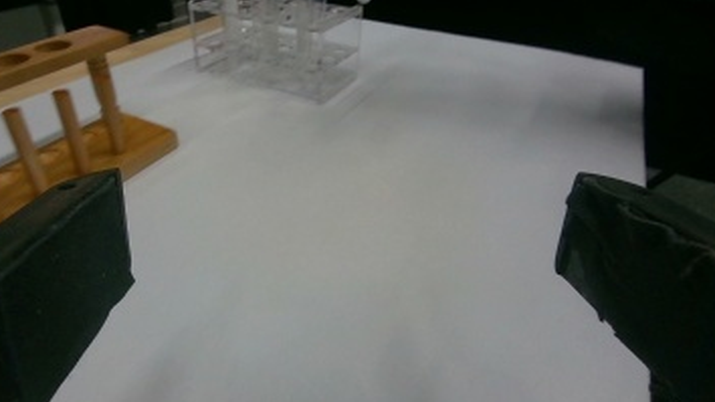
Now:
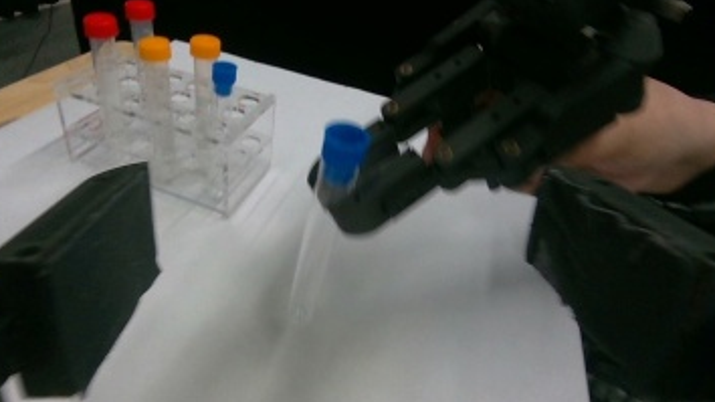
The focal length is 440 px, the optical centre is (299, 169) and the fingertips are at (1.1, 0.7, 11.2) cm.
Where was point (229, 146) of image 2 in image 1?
[323, 37]
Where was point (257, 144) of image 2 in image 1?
[345, 52]
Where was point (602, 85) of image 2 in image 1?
out of view
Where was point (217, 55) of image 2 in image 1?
out of view
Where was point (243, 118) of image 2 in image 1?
[335, 16]
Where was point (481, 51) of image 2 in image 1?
out of view
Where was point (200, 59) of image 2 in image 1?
out of view
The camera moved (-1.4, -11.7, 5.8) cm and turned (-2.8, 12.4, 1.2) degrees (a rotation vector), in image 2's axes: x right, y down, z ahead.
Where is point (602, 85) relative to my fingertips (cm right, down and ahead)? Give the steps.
Same point in image 1: out of view, so can't triangulate
Depth: about 15.5 cm
Right of the camera = (x - centre x) * depth / focal length = (602 - 299) * 15.5 / 440 = 10.7 cm
Down from the camera = (y - centre y) * depth / focal length = (85 - 169) * 15.5 / 440 = -3.0 cm
From the fingertips = (right, down, depth) - fingertips = (10.7, -3.0, 15.5) - (1.1, 0.7, 11.2) = (9.6, -3.7, 4.3) cm
Between the fingers? no
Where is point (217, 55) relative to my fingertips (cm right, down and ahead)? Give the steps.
Same point in image 1: out of view, so can't triangulate
Depth: about 31.0 cm
Right of the camera = (x - centre x) * depth / focal length = (217 - 299) * 31.0 / 440 = -5.8 cm
Down from the camera = (y - centre y) * depth / focal length = (55 - 169) * 31.0 / 440 = -8.0 cm
From the fingertips = (right, down, depth) - fingertips = (-5.8, -8.0, 31.0) - (1.1, 0.7, 11.2) = (-6.9, -8.7, 19.8) cm
Between the fingers? no
